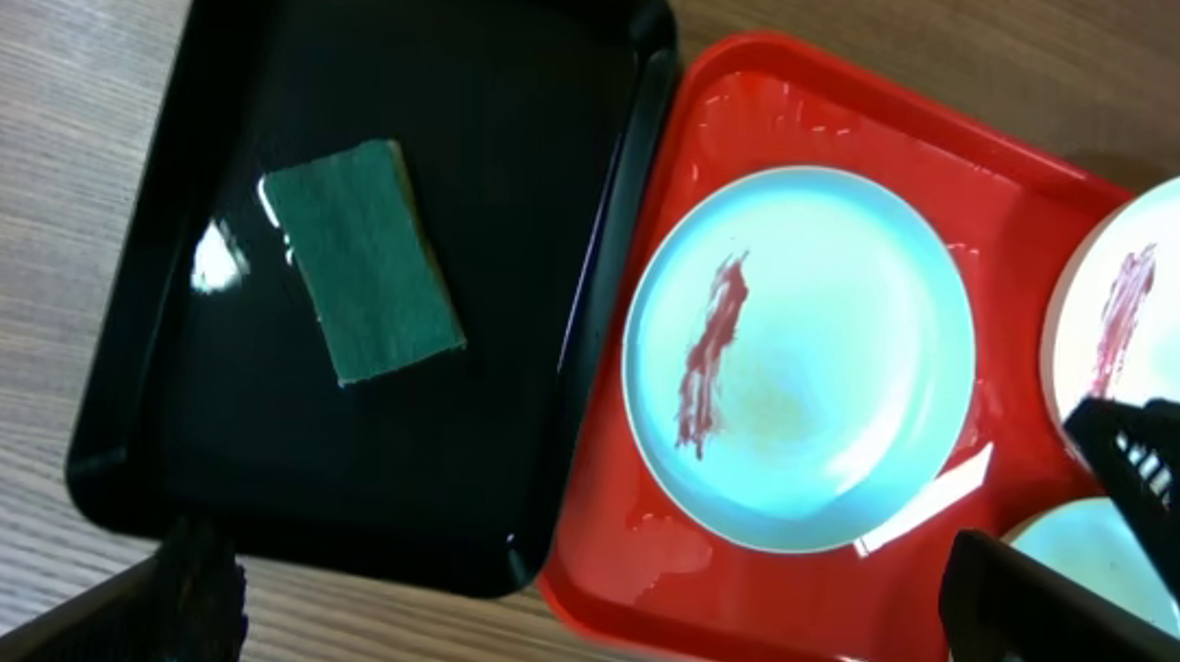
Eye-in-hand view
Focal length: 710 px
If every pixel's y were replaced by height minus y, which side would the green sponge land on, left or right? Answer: Left
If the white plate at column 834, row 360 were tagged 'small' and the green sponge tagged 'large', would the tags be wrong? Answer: Yes
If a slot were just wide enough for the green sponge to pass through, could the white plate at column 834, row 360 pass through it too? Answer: No
